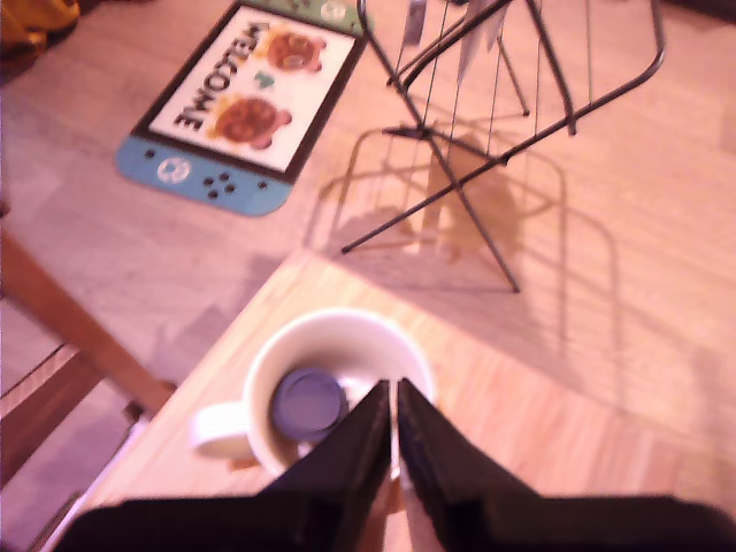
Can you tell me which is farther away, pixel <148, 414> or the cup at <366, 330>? pixel <148, 414>
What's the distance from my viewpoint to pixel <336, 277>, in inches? 13.5 in
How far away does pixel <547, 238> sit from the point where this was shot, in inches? 50.3 in
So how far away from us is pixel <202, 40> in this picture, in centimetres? 151.6 cm
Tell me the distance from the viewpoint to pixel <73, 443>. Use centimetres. 98.0 cm
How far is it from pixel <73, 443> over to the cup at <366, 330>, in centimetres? 96.3 cm
